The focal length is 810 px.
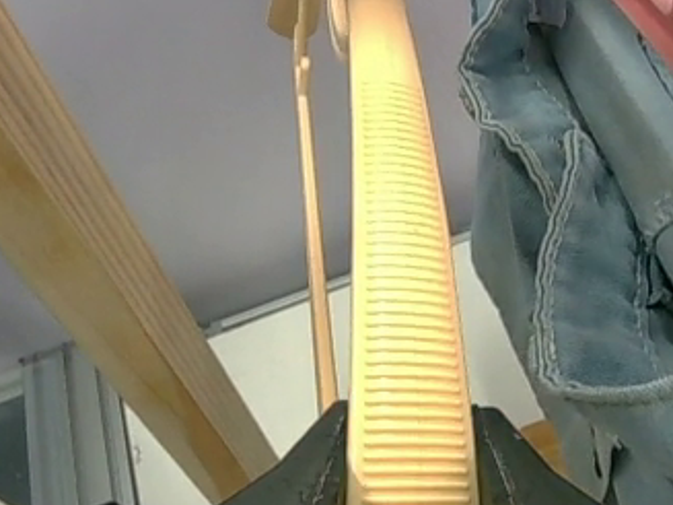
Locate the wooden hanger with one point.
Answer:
[412,328]

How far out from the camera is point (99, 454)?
2.425 feet

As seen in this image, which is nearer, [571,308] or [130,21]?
[571,308]

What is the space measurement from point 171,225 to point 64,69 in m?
0.18

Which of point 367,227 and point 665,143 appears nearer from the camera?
point 367,227

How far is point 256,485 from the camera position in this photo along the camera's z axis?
0.10 m

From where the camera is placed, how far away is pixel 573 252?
0.24 meters

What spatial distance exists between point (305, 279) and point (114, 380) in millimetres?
638

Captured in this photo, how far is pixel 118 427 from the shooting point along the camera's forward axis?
0.75 metres

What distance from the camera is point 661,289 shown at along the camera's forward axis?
242 millimetres

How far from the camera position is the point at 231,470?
262 mm

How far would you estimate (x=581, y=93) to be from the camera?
0.28 metres

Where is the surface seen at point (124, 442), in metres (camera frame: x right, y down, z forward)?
(-0.190, 0.172, 0.743)

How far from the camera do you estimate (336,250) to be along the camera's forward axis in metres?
0.84

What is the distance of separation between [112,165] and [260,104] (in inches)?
5.18

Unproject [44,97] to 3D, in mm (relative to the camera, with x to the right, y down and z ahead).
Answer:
(-65, -34, 192)

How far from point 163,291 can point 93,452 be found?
551mm

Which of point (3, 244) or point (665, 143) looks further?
point (665, 143)
